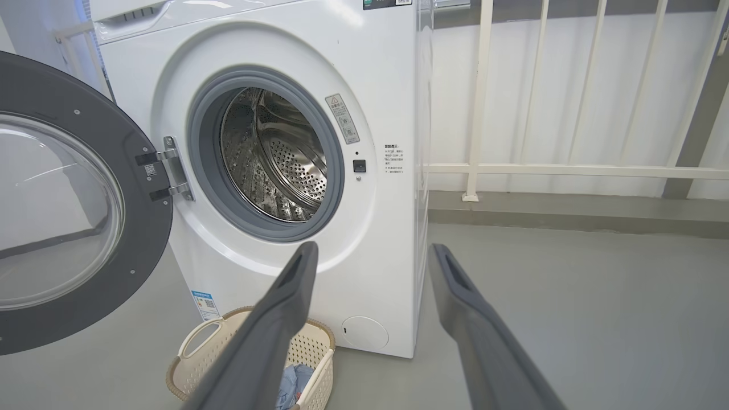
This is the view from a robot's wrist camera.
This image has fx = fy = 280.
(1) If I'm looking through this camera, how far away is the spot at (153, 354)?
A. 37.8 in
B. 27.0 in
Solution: B. 27.0 in
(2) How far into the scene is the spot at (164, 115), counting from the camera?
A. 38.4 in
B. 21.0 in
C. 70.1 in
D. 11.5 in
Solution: B. 21.0 in
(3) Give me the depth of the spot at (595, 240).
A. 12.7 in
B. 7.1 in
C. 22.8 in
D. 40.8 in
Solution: D. 40.8 in
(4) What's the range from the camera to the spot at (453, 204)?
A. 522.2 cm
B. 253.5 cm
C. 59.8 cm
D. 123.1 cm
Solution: D. 123.1 cm
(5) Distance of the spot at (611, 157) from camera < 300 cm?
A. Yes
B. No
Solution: A. Yes
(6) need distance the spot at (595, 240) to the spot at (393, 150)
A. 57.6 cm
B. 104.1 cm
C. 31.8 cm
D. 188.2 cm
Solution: B. 104.1 cm
